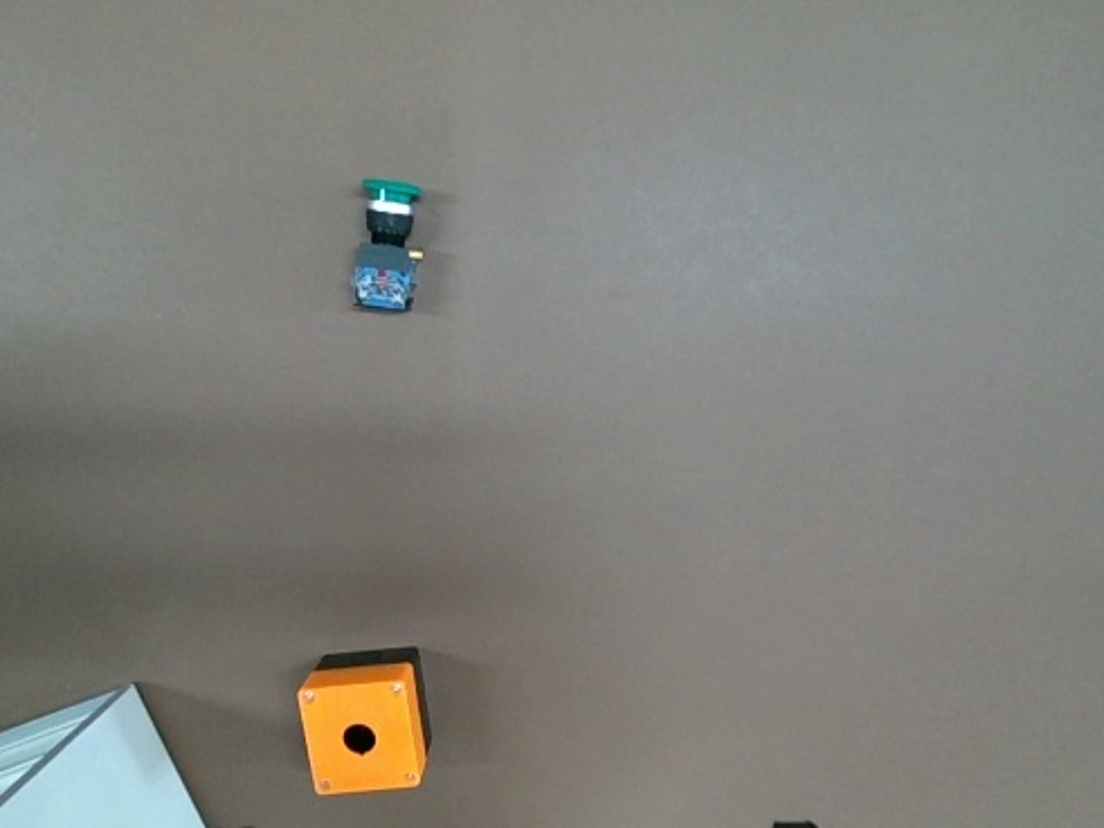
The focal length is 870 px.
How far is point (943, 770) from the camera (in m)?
0.666
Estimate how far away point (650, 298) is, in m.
0.582
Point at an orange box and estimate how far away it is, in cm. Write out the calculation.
Pixel: (360, 700)
Opposite edges: (357, 654), (373, 790)
Size in the image = √((373 − 357)² + (790 − 654)²) = 137 px
Real size ≈ 9.5 cm
Distance from the camera = focal length × real size / size in the image = 870 × 9.5 / 137 = 60.3 cm
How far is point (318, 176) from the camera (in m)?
0.560
